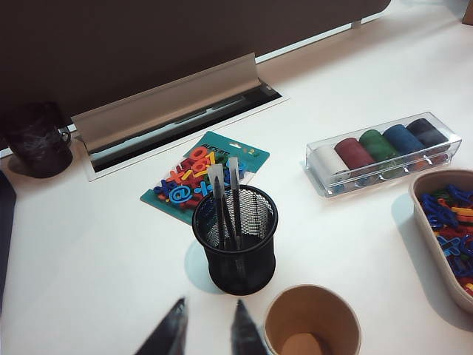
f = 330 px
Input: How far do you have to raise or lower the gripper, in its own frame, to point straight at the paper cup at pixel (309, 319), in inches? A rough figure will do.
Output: 8 in down.
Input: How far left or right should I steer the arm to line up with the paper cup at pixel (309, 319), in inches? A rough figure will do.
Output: 3 in right.
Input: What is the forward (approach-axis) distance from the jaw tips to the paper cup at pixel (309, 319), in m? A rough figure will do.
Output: 0.16 m.
